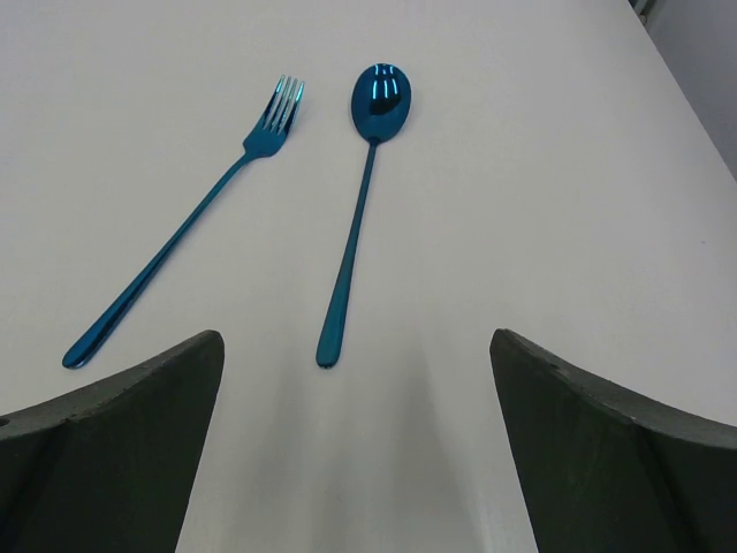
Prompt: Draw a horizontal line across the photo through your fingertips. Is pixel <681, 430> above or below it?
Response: below

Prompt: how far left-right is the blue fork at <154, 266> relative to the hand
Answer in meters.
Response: left 0.111 metres

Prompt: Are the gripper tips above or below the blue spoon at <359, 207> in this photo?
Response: below

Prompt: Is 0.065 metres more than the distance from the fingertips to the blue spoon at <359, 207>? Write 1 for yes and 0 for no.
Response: 0

